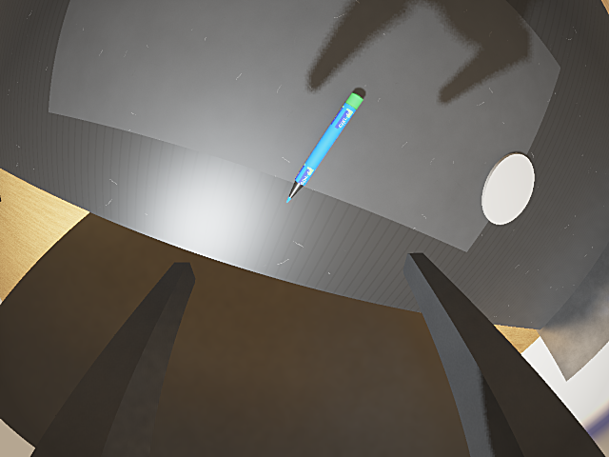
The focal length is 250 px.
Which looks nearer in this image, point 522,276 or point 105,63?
point 105,63

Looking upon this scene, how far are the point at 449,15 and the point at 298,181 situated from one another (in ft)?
0.697

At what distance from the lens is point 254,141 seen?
198mm

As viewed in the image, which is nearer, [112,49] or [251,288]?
[112,49]

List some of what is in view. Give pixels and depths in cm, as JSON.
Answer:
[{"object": "coaster", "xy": [507, 188], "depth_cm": 21.8}, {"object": "pen", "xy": [325, 143], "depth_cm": 19.0}]

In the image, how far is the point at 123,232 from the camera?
0.662 metres

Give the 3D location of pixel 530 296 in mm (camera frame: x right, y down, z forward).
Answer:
(463, 139, 343)

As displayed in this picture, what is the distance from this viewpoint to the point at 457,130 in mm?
192

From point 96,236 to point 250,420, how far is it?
69.1 cm

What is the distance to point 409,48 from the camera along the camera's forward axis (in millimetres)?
155

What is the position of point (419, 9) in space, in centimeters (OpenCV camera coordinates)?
(9.7, -18.4, 13.4)

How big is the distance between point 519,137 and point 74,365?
823mm

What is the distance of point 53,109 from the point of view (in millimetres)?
153

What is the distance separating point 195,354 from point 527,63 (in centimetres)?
75.1

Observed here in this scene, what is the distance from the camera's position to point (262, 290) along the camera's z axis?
28.84 inches

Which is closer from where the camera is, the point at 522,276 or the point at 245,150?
the point at 245,150

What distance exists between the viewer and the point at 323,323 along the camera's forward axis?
71.5 centimetres

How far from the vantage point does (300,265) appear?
26.9 centimetres
